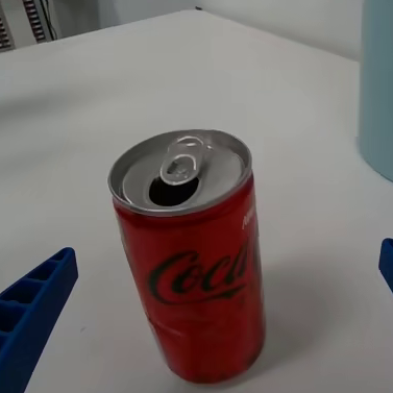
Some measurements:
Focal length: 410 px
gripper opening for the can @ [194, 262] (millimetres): 50
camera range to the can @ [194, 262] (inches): 5.5
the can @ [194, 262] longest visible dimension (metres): 0.111
